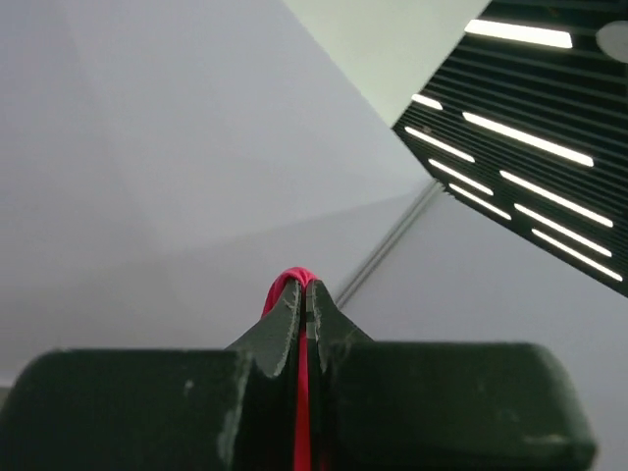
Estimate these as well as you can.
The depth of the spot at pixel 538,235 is 328.6 cm.
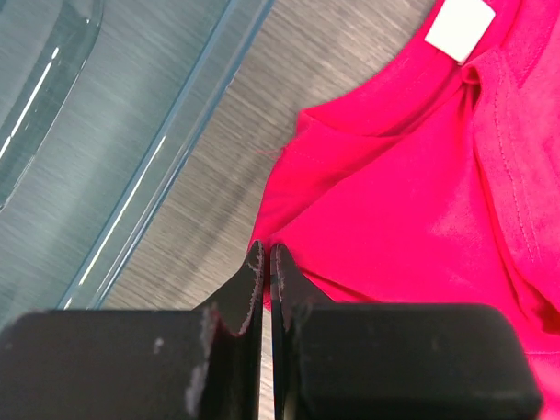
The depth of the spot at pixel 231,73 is 18.3 cm.
